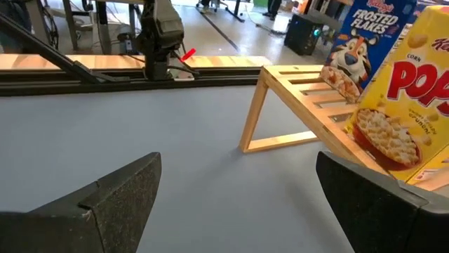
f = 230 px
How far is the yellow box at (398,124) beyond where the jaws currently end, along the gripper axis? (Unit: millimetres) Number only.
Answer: 77
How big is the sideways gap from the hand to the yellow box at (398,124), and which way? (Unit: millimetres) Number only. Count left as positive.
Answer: -132
